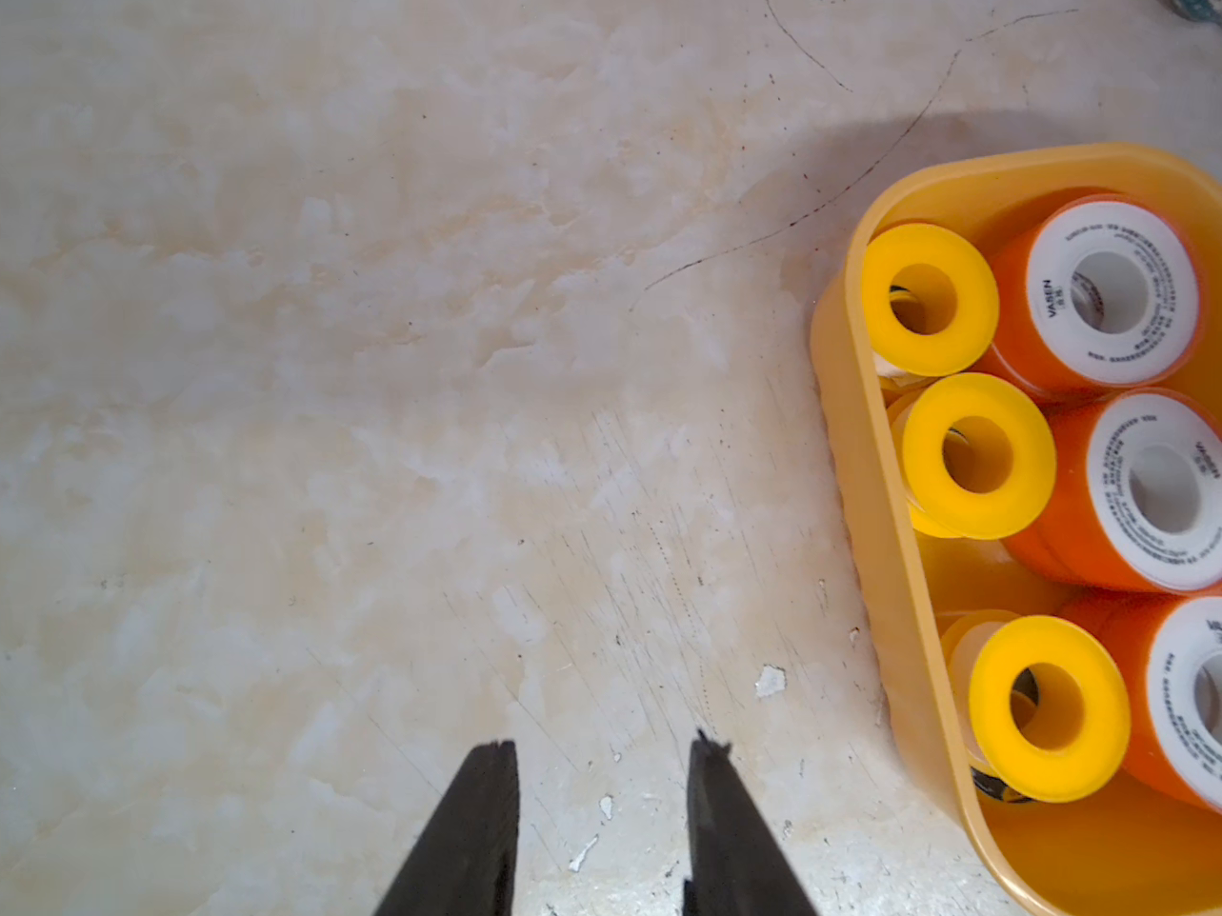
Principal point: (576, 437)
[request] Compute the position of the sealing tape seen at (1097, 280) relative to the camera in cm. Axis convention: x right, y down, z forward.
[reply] (20.3, -5.3, 25.3)
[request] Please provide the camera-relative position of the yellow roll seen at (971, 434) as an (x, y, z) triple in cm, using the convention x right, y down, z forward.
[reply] (14.8, 0.4, 24.6)
